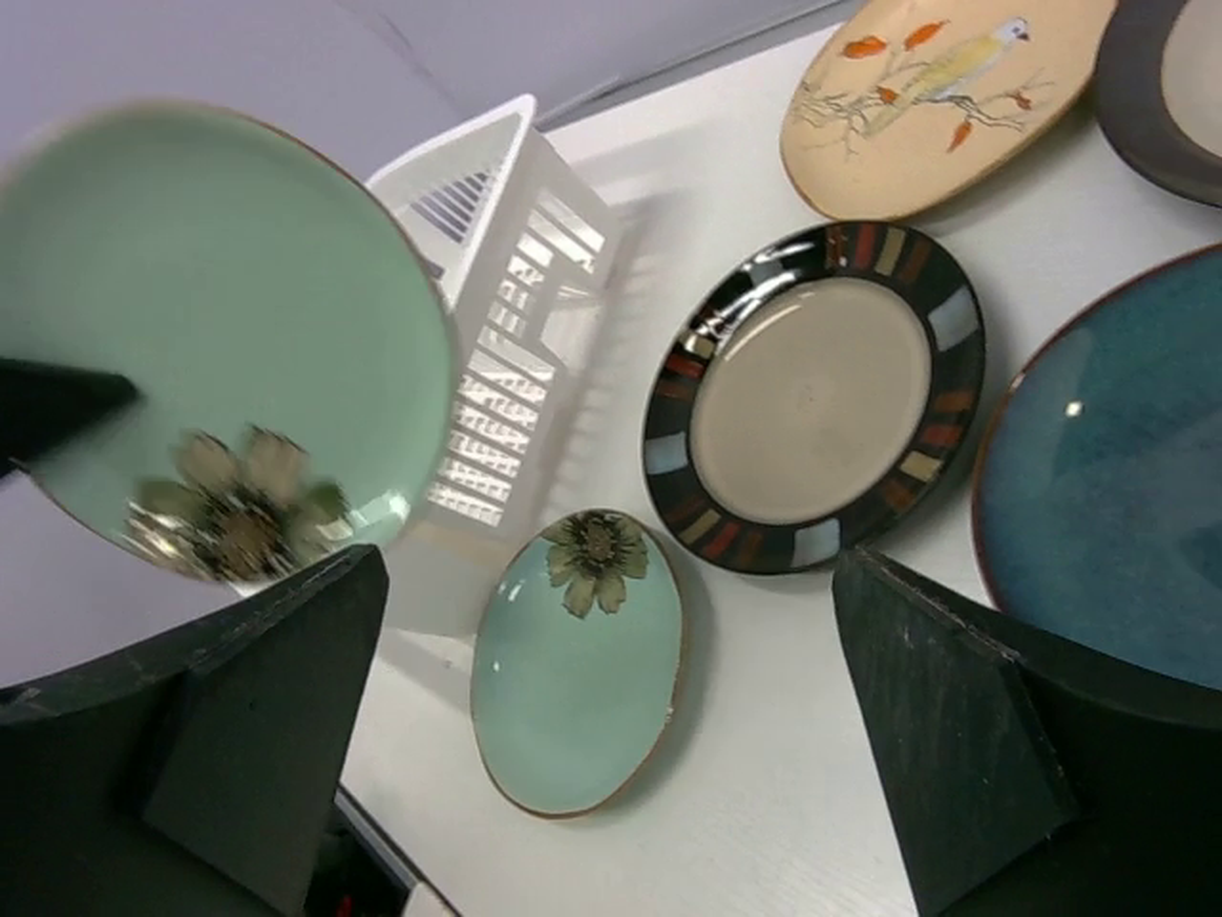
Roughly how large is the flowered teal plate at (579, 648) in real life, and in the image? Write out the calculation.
Real size ≈ 19.3 cm
Opposite edges: (559, 816), (595, 511)
Apparent size = √((595 − 559)² + (816 − 511)²) = 307 px
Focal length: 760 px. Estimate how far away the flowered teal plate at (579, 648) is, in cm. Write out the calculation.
Depth = focal length × real size / apparent size = 760 × 19.3 / 307 = 47.8 cm
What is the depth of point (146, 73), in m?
0.705
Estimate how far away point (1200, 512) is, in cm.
29.2
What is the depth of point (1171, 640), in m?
0.281
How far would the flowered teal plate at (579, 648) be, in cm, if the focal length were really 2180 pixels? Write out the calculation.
Depth = focal length × real size / apparent size = 2180 × 19.3 / 307 = 137.0 cm
